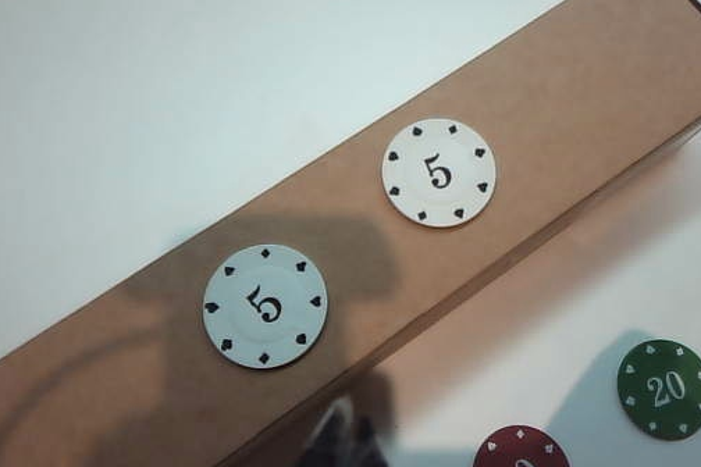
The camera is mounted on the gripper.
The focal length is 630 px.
[request] So how far away from us is the white chip near (266, 293) in this picture (cm)? Digits only.
[reply] 19.9
[request] Is the white chip near (266, 293) leftward or rightward of the gripper?
[reply] left
